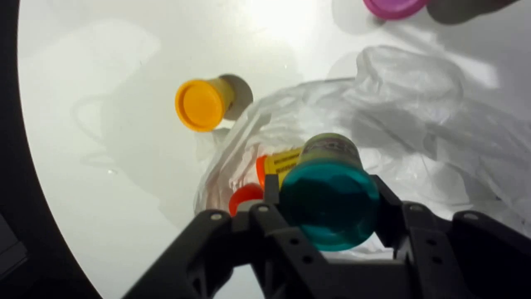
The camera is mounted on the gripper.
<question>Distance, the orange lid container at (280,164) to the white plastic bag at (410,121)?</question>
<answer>approximately 12.9 centimeters</answer>
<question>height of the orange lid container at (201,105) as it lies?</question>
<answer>approximately 5.4 centimeters</answer>
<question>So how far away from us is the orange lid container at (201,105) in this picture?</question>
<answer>approximately 29.7 centimeters</answer>
